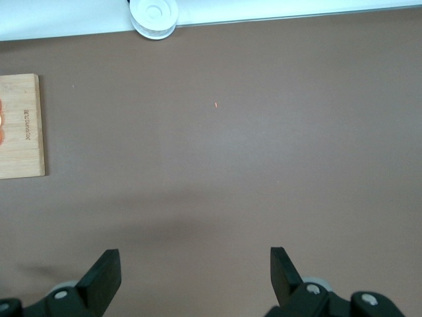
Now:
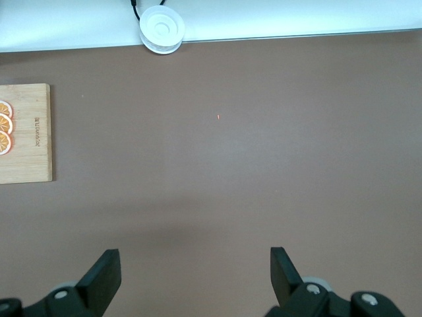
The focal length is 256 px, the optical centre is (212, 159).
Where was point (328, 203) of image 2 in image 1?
[333, 192]
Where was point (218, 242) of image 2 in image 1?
[218, 235]
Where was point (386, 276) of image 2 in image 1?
[394, 267]
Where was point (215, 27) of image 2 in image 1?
[210, 9]
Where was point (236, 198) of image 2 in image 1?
[236, 189]
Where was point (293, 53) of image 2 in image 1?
[294, 35]
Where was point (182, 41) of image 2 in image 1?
[176, 25]
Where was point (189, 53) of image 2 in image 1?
[184, 38]
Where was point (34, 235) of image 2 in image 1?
[29, 232]
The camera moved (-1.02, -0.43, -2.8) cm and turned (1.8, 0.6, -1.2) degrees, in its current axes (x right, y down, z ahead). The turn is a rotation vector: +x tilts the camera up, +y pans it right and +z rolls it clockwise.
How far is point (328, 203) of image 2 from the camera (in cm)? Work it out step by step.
Same point in image 1: (333, 192)
Lens distortion: small
Without the rotation = (333, 192) rotated by (-1.8, -0.6, 1.2) degrees = (329, 203)
Shift in x = 329 - 328 = 1 px, too small to triangulate
Depth by eye ≈ 62.5 cm
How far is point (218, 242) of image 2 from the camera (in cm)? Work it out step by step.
Same point in image 1: (218, 235)
Lens distortion: small
Without the rotation = (218, 235) rotated by (-1.8, -0.6, 1.2) degrees = (214, 244)
Shift in x = 214 - 218 = -4 px, too small to triangulate
Depth by eye ≈ 61.6 cm
